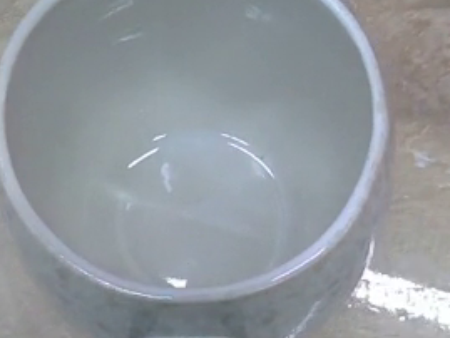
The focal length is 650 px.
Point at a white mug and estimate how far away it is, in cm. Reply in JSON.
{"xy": [189, 122], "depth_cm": 16.1}
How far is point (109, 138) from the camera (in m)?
0.155
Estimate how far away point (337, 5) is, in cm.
12.9
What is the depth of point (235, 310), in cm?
12.4
